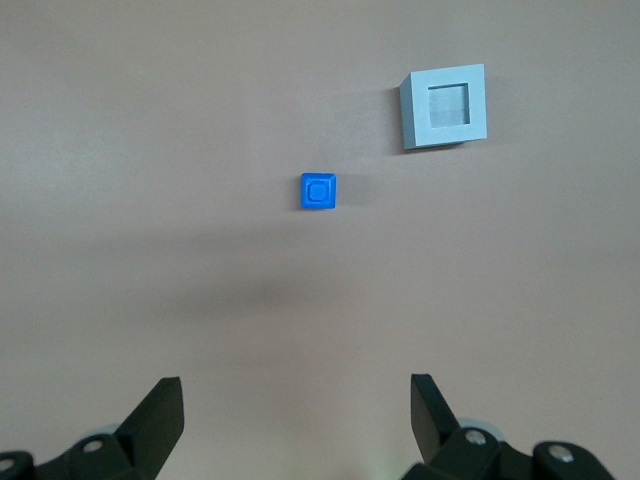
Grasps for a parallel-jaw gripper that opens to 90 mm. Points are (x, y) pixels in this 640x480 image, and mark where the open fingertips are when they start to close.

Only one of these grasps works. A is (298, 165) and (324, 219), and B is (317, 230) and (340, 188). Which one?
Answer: A

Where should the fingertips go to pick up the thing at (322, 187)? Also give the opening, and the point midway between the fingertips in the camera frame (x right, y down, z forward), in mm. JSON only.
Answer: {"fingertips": [[295, 190], [342, 190]], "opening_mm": 65, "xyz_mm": [-8, -69, 531]}

